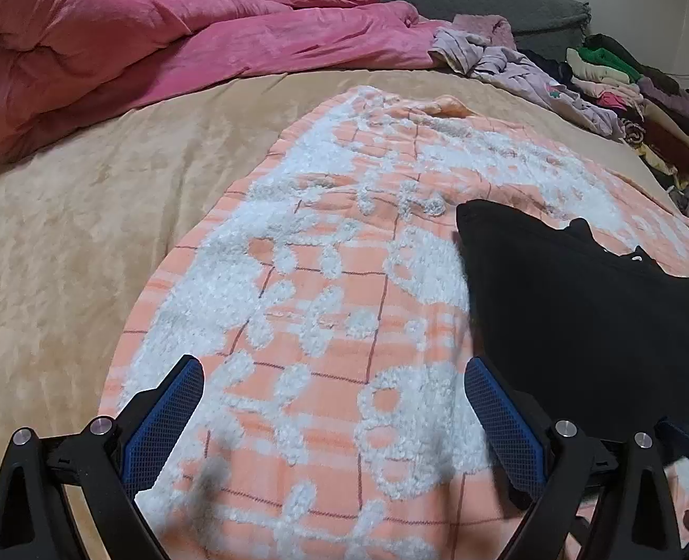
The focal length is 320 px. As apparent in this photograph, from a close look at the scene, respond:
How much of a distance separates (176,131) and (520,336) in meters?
0.45

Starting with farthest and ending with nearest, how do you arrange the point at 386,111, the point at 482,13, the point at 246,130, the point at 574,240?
the point at 482,13 > the point at 386,111 > the point at 246,130 > the point at 574,240

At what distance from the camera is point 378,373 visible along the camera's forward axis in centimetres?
17.5

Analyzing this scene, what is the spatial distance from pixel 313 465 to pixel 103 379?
13.4 cm

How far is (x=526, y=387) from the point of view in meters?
0.16

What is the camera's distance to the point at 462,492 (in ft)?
0.44

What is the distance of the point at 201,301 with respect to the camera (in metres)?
0.19

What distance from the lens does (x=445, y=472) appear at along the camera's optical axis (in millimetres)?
132

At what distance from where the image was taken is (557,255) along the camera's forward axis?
23.3 cm

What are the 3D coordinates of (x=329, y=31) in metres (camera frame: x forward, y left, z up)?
(0.611, 0.030, 0.597)

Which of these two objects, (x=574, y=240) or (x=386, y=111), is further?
(x=386, y=111)

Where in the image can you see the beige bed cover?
(43,230)

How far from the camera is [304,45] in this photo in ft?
1.93

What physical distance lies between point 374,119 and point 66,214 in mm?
397

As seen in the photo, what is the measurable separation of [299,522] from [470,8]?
2.09 metres

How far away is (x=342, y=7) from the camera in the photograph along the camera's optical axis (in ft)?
3.66

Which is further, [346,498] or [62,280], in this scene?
[62,280]

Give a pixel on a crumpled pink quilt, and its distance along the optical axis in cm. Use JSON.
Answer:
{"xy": [133, 52], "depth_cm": 37.5}

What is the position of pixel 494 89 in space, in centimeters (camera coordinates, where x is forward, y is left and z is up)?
(71.4, -42.3, 52.4)

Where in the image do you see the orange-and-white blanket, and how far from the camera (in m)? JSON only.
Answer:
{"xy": [322, 251], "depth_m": 0.230}
